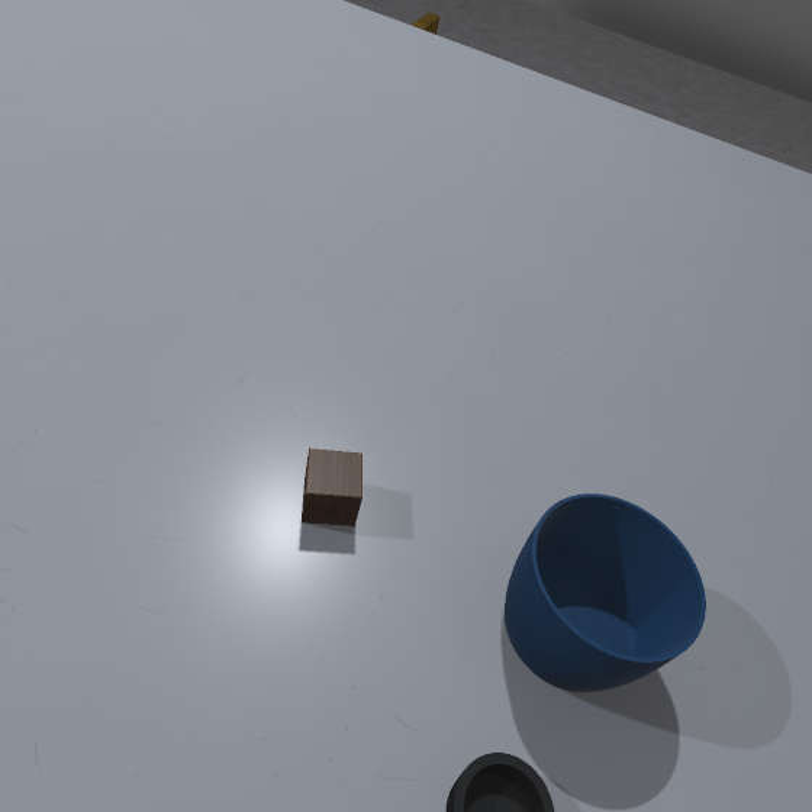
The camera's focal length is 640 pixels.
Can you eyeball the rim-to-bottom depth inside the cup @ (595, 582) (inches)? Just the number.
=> 2
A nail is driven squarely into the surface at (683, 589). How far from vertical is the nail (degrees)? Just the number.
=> 89
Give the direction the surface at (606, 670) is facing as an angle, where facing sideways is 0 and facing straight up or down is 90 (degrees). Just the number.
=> 2
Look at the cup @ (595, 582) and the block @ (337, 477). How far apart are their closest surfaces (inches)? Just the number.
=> 3
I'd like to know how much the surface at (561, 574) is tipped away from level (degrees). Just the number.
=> 0
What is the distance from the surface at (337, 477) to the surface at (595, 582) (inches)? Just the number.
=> 5
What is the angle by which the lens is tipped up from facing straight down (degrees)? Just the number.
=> 43
